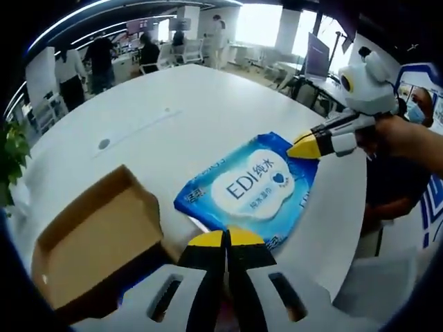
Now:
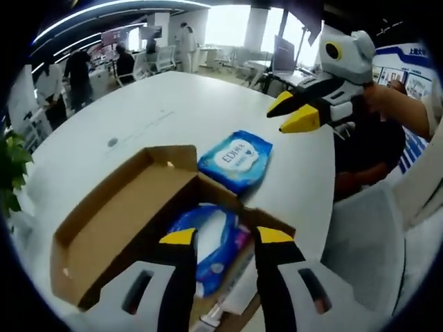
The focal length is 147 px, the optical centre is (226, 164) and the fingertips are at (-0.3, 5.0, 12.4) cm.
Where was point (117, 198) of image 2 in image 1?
[90, 221]
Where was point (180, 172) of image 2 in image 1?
[148, 224]
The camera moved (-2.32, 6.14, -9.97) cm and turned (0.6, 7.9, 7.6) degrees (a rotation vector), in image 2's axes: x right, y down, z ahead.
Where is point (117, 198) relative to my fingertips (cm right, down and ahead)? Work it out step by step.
Same point in image 1: (90, 221)
Lens distortion: too large to triangulate
Depth ≈ 21.1 cm
Right of the camera ≈ -20.3 cm
Down from the camera ≈ 6.2 cm
From the fingertips = (right, down, depth) − fingertips = (-20.3, 6.2, 21.1) − (-0.3, 5.0, 12.4) = (-20.0, 1.2, 8.7) cm
If I closed now, would that point be between the fingertips? no
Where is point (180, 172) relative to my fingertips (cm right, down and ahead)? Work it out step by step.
Same point in image 1: (148, 224)
Lens distortion: too large to triangulate
Depth ≈ 21.5 cm
Right of the camera ≈ -7.1 cm
Down from the camera ≈ 1.2 cm
From the fingertips = (right, down, depth) − fingertips = (-7.1, 1.2, 21.5) − (-0.3, 5.0, 12.4) = (-6.8, -3.8, 9.1) cm
If I closed now, would that point be between the fingertips? no
